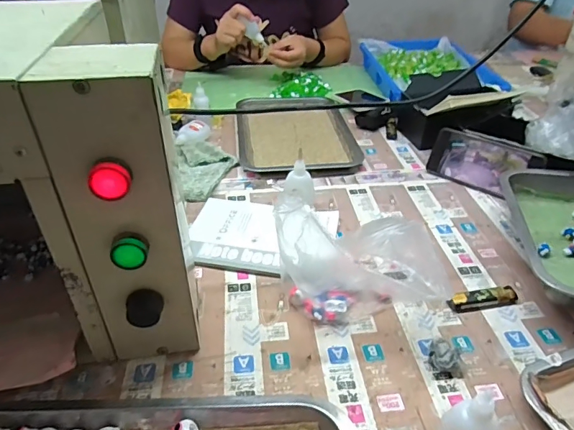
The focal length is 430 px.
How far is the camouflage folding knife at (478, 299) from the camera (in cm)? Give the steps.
Edges: (447, 304), (516, 293)
Actual size across the view: about 8.0 cm
Apparent size = sqrt((516 - 447)^2 + (304 - 293)^2) = 70 px
Depth = focal length * actual size / apparent size = 430 * 8.0 / 70 = 49.1 cm
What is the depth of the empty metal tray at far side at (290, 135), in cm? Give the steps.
Edges: (237, 153), (362, 150)
Actual size across the view: about 24.4 cm
Apparent size = sqrt((362 - 237)^2 + (153 - 150)^2) = 125 px
Depth = focal length * actual size / apparent size = 430 * 24.4 / 125 = 83.9 cm
